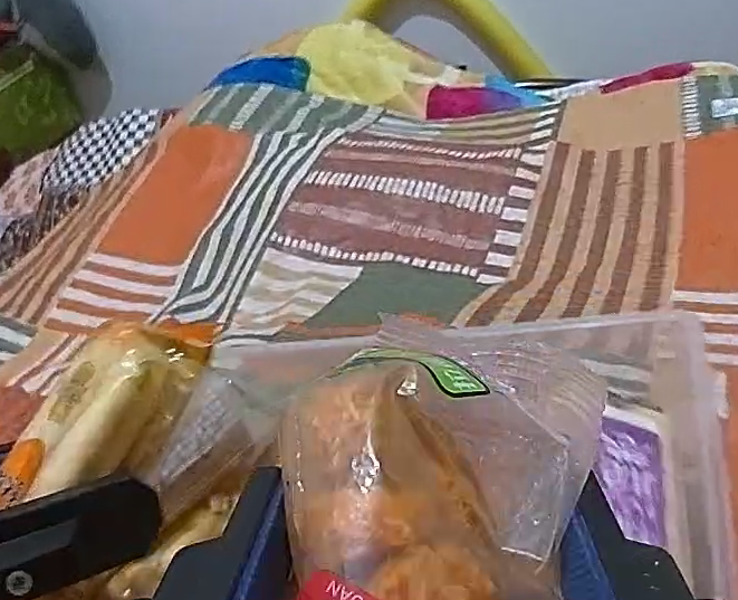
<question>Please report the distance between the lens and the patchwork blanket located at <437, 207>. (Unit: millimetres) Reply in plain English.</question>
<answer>Its depth is about 558 millimetres.</answer>
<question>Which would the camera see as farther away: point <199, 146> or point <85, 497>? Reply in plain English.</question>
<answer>Farther: point <199, 146></answer>
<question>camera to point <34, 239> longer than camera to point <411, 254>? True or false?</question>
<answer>true</answer>
